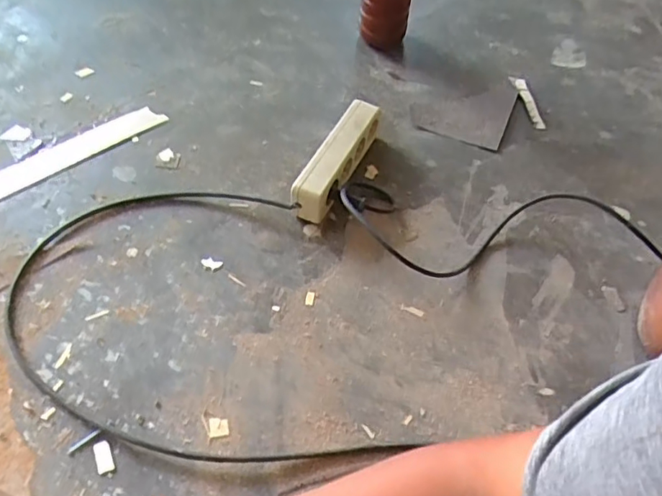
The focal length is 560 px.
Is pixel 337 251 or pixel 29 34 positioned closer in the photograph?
pixel 337 251

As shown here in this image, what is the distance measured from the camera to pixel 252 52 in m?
1.006

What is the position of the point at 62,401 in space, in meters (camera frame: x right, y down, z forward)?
(-0.284, 0.163, 0.598)

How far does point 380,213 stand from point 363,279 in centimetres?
10.1

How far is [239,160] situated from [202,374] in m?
0.342

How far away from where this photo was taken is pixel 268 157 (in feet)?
2.725

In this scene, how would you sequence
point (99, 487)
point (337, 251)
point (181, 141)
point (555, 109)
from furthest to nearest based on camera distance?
point (555, 109)
point (181, 141)
point (337, 251)
point (99, 487)

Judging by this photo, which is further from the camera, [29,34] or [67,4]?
[67,4]

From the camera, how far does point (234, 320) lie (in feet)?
2.191

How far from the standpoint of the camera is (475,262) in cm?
72.4

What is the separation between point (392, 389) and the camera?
621 mm

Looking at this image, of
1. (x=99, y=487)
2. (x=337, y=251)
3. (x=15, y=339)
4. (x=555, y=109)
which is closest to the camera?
(x=99, y=487)

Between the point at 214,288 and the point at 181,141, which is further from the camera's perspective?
the point at 181,141

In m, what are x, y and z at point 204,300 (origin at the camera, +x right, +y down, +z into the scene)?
(-0.151, 0.063, 0.676)

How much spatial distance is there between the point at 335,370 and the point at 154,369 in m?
0.200

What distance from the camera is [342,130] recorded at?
0.791 meters

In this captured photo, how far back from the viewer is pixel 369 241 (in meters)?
0.734

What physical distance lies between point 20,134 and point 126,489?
0.548 m

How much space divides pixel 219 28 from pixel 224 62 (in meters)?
0.102

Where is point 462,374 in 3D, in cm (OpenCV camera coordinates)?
(14.8, 14.3, 63.5)

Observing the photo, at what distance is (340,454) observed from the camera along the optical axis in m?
0.575

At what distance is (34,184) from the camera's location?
0.775 m

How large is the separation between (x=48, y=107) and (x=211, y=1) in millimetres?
404
